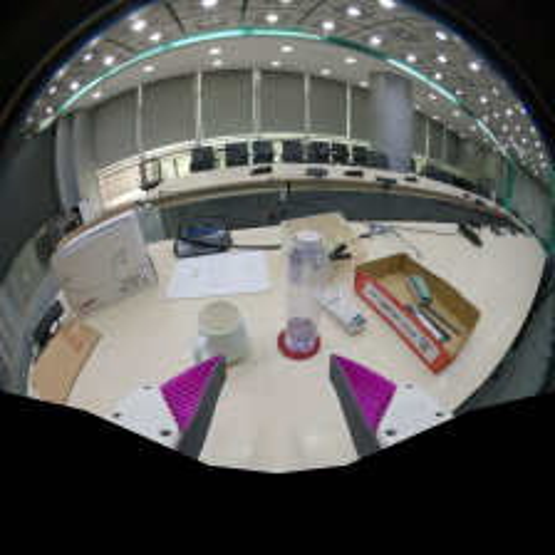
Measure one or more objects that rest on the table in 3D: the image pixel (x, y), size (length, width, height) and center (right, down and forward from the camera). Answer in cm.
1. white mug: [221, 330]; [9.8, 9.2, 9.9]; [-10.9, 11.4, 38.5] cm
2. white remote control: [345, 315]; [12.3, 4.7, 2.8]; [14.4, 8.3, 47.8] cm

